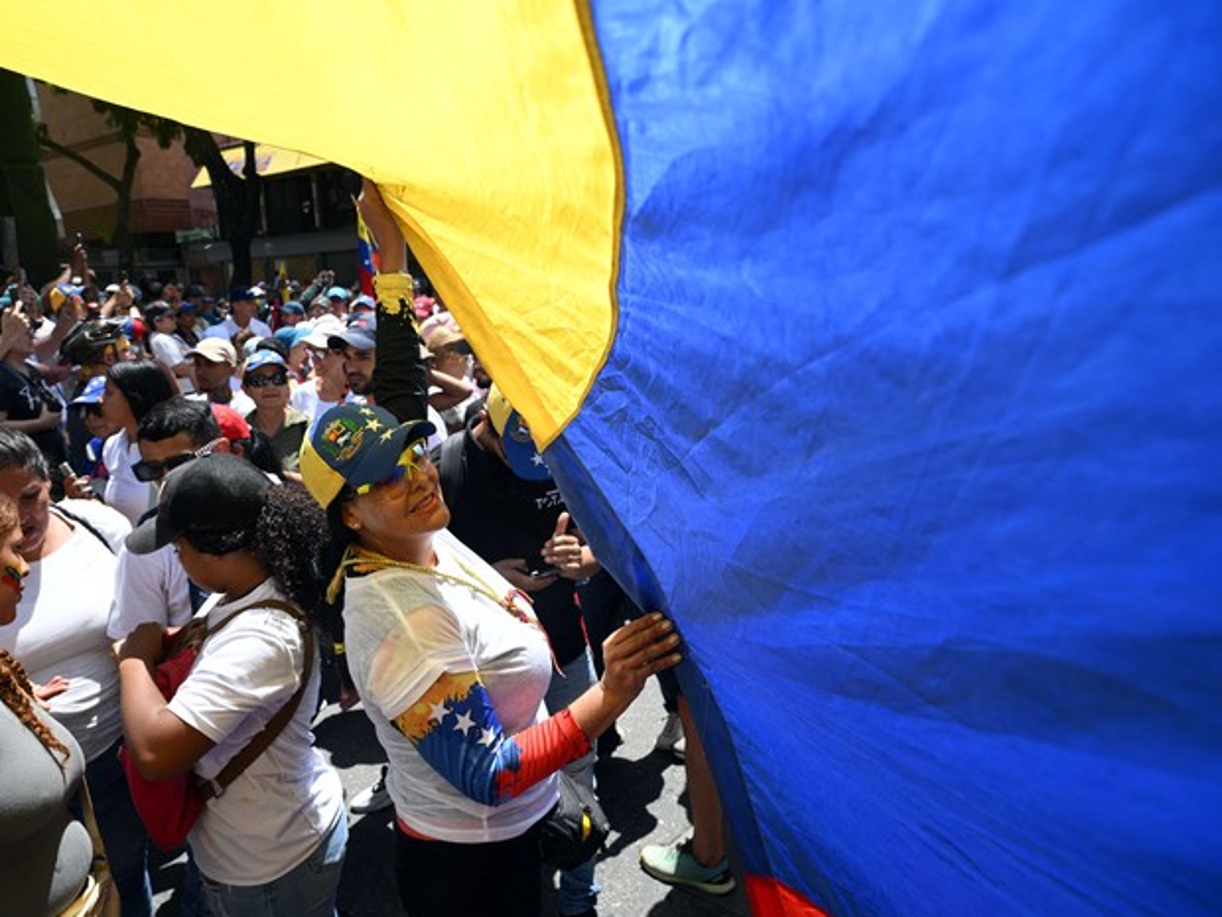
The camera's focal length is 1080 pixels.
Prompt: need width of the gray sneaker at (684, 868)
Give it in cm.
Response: 10.9 centimetres.

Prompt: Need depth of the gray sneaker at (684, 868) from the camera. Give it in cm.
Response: 255.0 centimetres.

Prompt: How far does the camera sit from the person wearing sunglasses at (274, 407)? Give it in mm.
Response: 3453 millimetres.

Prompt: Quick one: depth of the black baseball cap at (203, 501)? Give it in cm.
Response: 176.0 centimetres.

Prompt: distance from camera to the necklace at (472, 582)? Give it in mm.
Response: 1691 millimetres.

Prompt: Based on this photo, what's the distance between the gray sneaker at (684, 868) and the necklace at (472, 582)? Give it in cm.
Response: 124.3 centimetres.

